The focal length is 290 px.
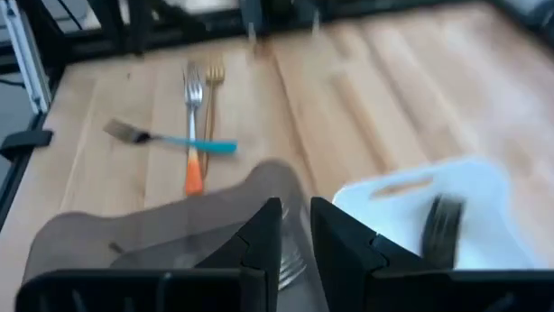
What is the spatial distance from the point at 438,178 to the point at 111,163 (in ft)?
1.145

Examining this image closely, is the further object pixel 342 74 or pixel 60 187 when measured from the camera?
pixel 342 74

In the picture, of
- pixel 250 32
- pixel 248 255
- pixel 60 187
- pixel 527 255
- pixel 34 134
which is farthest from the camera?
pixel 250 32

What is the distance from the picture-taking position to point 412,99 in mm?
394

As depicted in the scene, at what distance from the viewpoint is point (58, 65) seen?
1.540ft

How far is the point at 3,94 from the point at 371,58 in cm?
56.5

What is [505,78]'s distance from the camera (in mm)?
410

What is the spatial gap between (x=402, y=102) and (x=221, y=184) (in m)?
0.259

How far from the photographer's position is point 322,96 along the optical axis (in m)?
0.404

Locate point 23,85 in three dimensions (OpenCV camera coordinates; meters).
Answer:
(-0.390, -0.109, 0.442)

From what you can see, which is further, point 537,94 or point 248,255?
point 537,94

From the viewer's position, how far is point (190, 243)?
0.932 feet

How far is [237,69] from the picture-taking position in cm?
44.8

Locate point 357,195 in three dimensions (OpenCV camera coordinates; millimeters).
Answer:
(63, 31, 230)

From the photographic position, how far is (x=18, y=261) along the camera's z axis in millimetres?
278

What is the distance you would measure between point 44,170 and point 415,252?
16.48 inches

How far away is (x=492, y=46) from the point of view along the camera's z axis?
0.457 m

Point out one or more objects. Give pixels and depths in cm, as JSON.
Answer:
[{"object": "white tray", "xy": [455, 188], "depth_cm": 25.2}]
